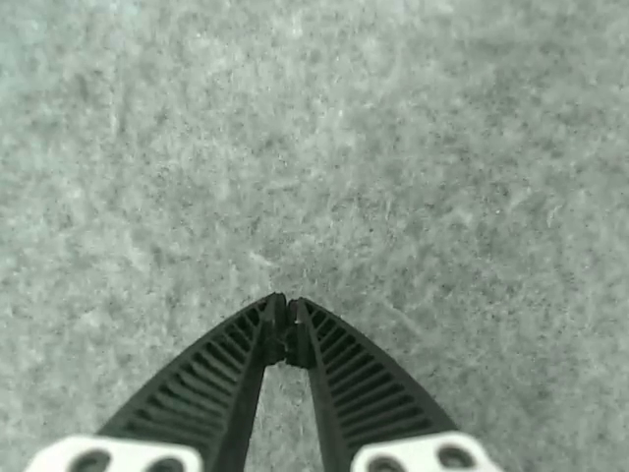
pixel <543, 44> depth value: 14.3 centimeters
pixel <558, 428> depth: 13.2 centimeters
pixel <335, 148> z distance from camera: 13.9 centimeters
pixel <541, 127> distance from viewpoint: 14.1 centimeters
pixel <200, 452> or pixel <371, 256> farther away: pixel <371, 256>
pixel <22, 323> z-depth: 13.3 centimeters
